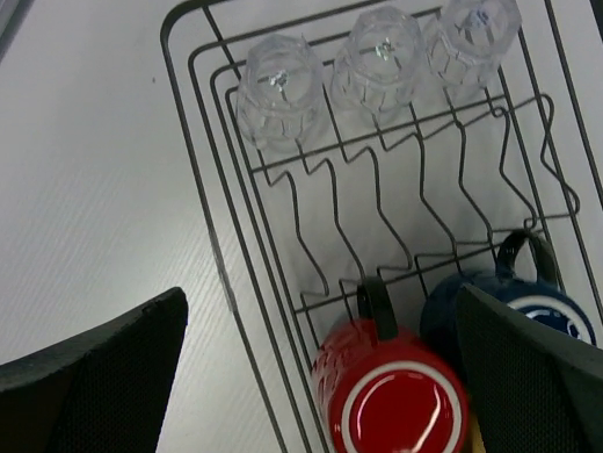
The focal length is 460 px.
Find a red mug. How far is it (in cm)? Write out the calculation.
Pixel: (393, 402)
Edges: (329, 432), (430, 352)
Size in pixels = √((430 - 329)² + (432 - 352)²) = 129 px
Actual size ≈ 7.3 cm
Distance = focal length · actual size / size in pixels = 460 · 7.3 / 129 = 26.0 cm
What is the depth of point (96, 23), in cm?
34.8
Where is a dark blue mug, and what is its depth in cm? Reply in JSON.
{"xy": [540, 300], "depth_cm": 26.2}
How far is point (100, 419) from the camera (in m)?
0.09
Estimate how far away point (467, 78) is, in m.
0.31
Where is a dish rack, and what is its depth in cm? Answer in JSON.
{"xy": [412, 201], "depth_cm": 35.6}
